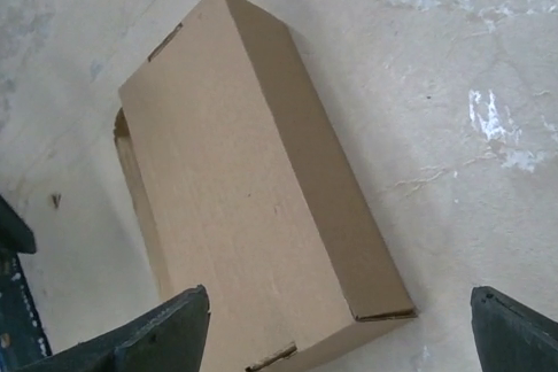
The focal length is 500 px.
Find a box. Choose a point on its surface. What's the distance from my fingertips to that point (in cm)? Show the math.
Where the fingertips would meet: pixel (340, 286), depth ≈ 14.8 cm
Box: pixel (254, 216), depth ≈ 21.8 cm
Forward = object depth − fingertip depth = 21.8 − 14.8 = 7.0 cm
Right of the fingertips ≈ -3.9 cm
Down from the fingertips ≈ -1.8 cm
Straight-line distance = √(forward² + right² + down²) = √(7.0² + (-3.9)² + (-1.8)²) = 8.2 cm
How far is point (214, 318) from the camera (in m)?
0.225
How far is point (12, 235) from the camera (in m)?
0.241
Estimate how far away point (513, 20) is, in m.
0.216
